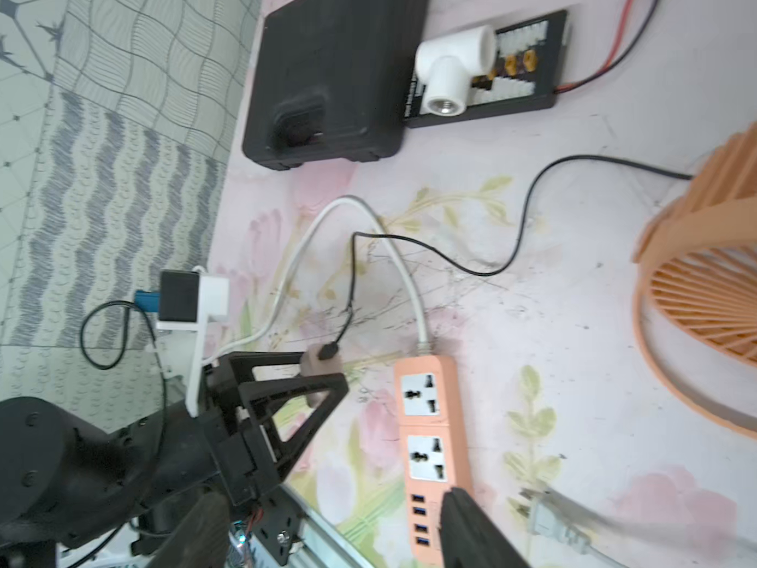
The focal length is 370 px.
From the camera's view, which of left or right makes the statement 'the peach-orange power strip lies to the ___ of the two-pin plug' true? left
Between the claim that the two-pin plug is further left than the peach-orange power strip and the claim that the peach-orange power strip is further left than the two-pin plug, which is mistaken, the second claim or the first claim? the first claim
